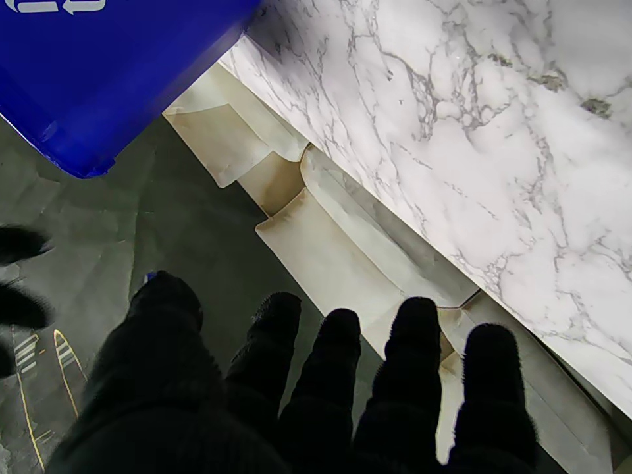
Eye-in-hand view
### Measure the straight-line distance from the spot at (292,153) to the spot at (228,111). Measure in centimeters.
21.3 cm.

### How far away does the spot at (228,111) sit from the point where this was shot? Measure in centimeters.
87.7 cm.

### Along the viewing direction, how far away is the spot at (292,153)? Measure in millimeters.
805 mm.

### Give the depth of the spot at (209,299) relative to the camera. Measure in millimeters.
697 mm.

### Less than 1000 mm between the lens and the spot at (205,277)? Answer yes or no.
Yes.

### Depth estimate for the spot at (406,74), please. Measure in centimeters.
27.6 cm.

